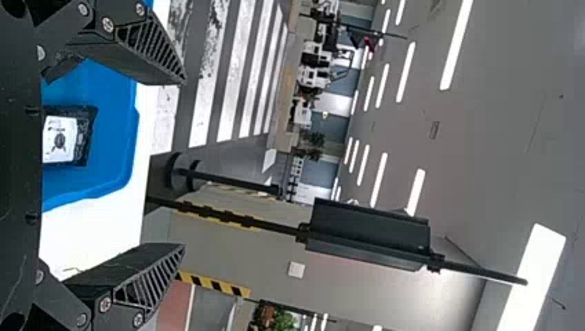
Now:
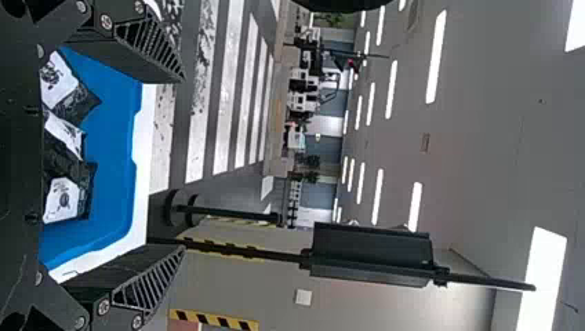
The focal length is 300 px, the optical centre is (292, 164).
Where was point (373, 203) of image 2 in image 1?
[373, 186]
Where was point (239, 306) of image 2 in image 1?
[233, 273]
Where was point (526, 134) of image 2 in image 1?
[540, 130]
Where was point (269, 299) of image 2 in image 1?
[263, 269]
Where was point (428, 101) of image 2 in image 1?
[442, 87]
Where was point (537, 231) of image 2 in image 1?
[536, 227]
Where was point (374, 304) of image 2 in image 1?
[365, 282]
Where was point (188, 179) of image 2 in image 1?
[191, 144]
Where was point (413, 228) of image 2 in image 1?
[411, 213]
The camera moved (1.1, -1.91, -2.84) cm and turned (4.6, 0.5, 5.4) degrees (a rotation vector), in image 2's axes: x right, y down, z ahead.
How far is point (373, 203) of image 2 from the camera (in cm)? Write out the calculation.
Match in image 1: (373, 186)
Lens distortion: small
With the camera's turn undone = (373, 186) rotated by (-4.6, -0.5, -5.4) degrees = (374, 203)
Parallax in x = 374 − 373 = 1 px, too small to triangulate
Depth ≈ 677.4 cm
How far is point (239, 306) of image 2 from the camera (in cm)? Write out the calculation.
Match in image 1: (233, 273)
Lens distortion: small
With the camera's turn undone = (233, 273) rotated by (-4.6, -0.5, -5.4) degrees = (240, 307)
Parallax in x = 240 − 239 = 1 px, too small to triangulate
Depth ≈ 254.4 cm
